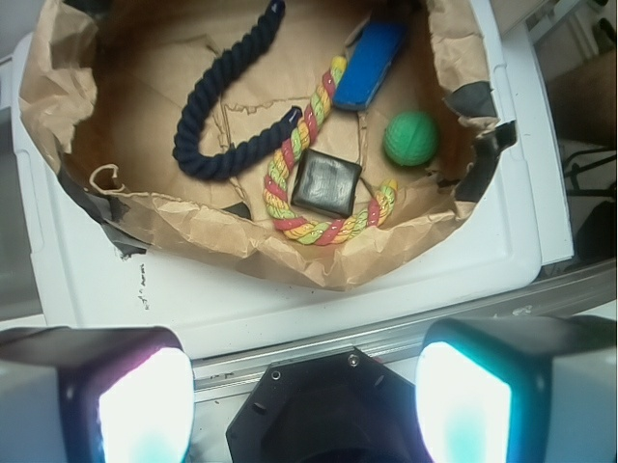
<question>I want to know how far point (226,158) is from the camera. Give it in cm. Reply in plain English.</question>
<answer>Relative to the camera, point (226,158) sits at a depth of 23.6 centimetres.</answer>
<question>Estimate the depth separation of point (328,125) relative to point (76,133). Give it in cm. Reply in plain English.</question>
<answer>The depth gap between point (76,133) and the farther point (328,125) is 11.7 centimetres.</answer>
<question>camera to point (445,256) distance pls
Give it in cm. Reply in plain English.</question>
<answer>From the lens, point (445,256) is about 26.3 centimetres away.</answer>
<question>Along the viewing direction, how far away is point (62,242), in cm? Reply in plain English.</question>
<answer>Point (62,242) appears at a camera distance of 24.8 centimetres.</answer>
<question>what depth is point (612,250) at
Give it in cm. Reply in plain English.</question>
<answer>From where the picture was taken, point (612,250) is about 27.5 centimetres away.</answer>
